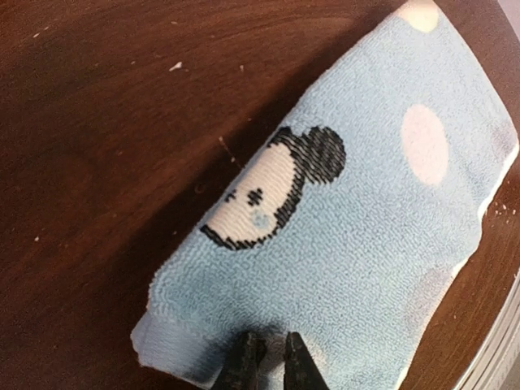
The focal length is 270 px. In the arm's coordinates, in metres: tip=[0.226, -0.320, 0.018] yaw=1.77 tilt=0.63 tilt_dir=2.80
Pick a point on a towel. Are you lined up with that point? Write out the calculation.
Towel: pixel (338, 240)
Spot straight below the gripper: (269, 344)
Offset right in the image ~ 0.027 m
Offset up in the image ~ 0.039 m
Image right, in the arm's axes = (cos(yaw), sin(yaw)) = (cos(1.77), sin(1.77)) = (-0.198, 0.980)
Image up, in the arm's axes = (-sin(yaw), cos(yaw)) = (-0.980, -0.198)
Move = offset right * image right + offset up * image up = 0.027 * (-0.198, 0.980) + 0.039 * (-0.980, -0.198) = (-0.044, 0.019) m
New position = tip + move = (0.226, -0.320) + (-0.044, 0.019) = (0.182, -0.301) m
Length of the move = sqrt((-0.044)**2 + 0.019**2) = 0.048 m
Lined up (within 0.02 m)? 0.048 >= 0.02, so no
